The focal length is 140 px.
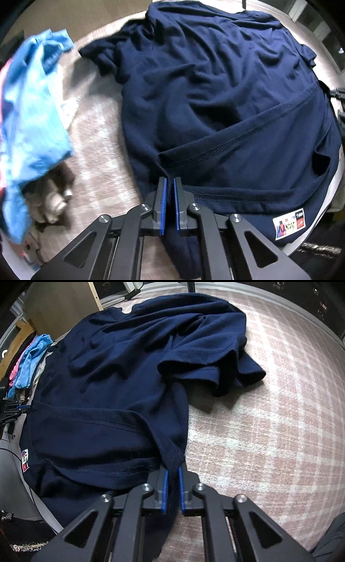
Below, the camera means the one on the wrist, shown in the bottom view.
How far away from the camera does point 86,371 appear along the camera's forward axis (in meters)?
0.168

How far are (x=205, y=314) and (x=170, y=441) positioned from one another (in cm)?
18.0

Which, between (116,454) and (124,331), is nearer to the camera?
(116,454)

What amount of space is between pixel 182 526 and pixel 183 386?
13.9cm

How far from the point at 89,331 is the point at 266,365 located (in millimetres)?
356

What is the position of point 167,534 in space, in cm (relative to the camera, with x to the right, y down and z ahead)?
(-0.5, 11.0, 9.7)

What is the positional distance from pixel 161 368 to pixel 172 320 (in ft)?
0.282

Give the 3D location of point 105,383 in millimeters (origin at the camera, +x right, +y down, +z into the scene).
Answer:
(-86, -50, 151)

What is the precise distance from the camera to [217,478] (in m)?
0.108

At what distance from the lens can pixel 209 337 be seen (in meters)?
0.110

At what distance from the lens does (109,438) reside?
0.397ft

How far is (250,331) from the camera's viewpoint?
0.478ft

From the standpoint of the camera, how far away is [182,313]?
0.148 m

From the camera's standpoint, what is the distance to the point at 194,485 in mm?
73

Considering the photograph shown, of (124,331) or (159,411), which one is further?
(124,331)

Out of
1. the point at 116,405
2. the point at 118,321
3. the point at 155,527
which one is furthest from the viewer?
the point at 118,321

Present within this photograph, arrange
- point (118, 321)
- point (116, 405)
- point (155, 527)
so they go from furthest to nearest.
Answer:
point (118, 321) > point (116, 405) > point (155, 527)

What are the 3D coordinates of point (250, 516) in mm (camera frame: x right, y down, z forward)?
(41, 49, 48)

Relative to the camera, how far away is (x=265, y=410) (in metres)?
0.114

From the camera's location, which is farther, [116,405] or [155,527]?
[116,405]

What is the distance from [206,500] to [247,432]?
0.081m

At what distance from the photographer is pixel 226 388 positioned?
11.8 cm

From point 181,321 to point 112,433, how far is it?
158 millimetres
